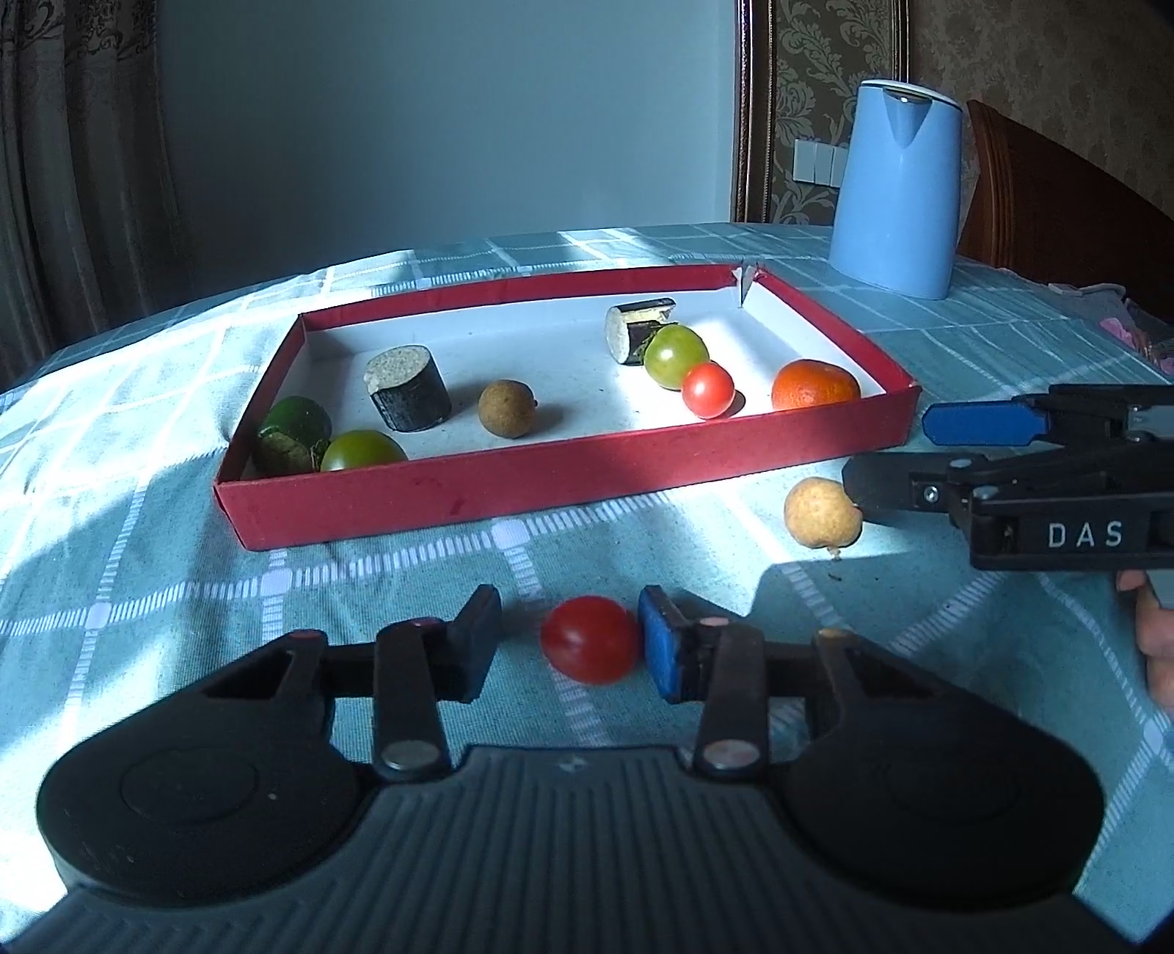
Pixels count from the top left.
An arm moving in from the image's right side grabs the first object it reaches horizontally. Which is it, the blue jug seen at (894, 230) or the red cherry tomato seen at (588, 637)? the blue jug
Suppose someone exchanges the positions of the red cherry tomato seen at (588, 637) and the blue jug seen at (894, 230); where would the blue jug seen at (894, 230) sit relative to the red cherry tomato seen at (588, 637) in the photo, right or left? left
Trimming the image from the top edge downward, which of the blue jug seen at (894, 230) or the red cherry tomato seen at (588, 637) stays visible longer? the red cherry tomato
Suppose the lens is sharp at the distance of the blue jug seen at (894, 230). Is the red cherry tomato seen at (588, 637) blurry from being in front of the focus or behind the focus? in front of the focus
